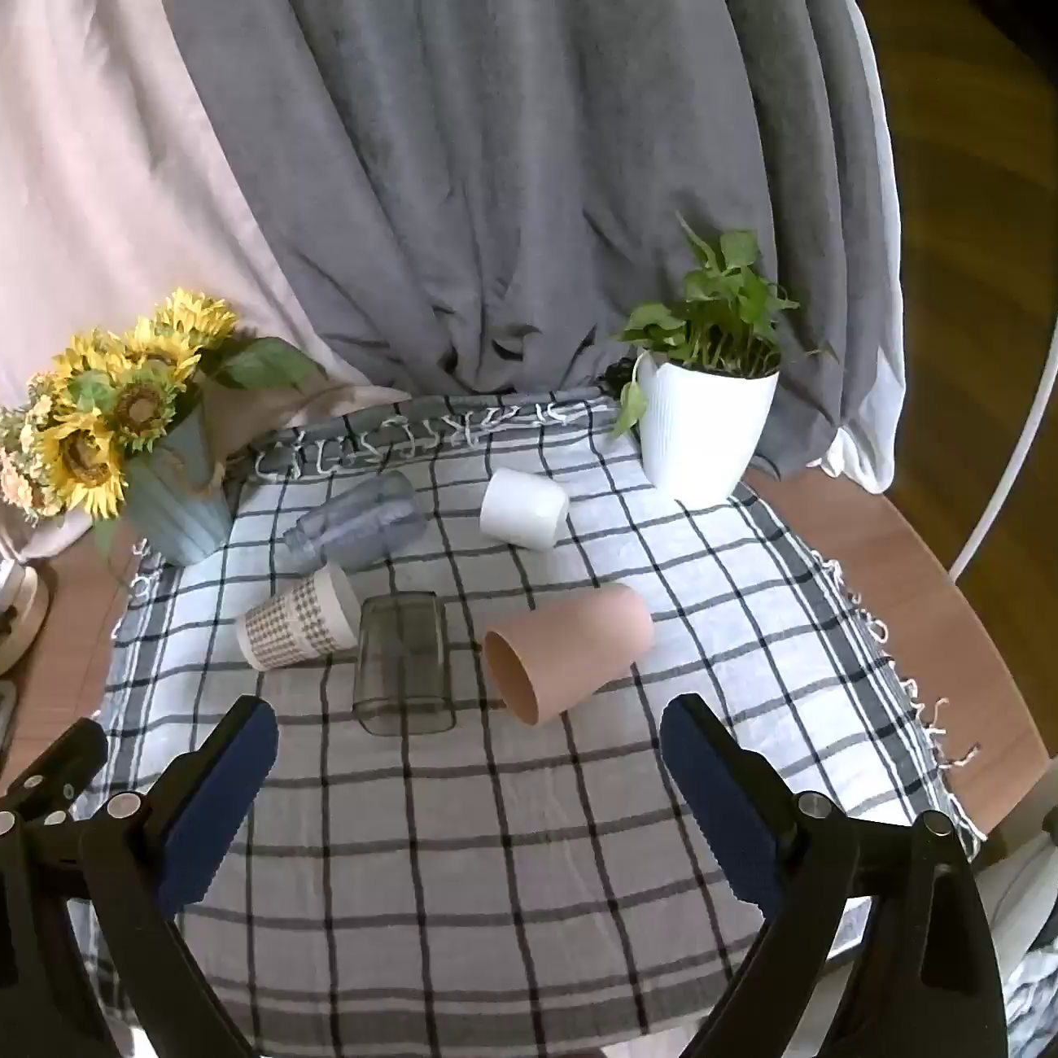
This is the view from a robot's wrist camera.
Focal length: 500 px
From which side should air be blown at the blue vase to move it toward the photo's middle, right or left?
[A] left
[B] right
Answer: [A]
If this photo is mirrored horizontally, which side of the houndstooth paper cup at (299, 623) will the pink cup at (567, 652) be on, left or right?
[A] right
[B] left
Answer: [B]
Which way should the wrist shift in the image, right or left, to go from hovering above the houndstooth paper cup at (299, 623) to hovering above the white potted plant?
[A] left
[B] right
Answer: [B]
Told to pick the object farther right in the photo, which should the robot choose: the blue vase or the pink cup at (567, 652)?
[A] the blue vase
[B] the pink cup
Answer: [B]
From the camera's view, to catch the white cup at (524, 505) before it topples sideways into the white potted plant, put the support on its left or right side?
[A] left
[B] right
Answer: [B]
